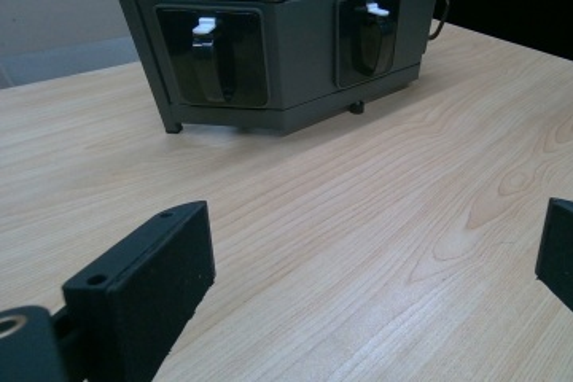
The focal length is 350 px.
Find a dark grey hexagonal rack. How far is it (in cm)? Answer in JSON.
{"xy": [277, 64], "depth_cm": 32.5}
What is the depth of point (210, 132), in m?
0.389
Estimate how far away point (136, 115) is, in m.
0.412
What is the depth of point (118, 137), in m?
0.372
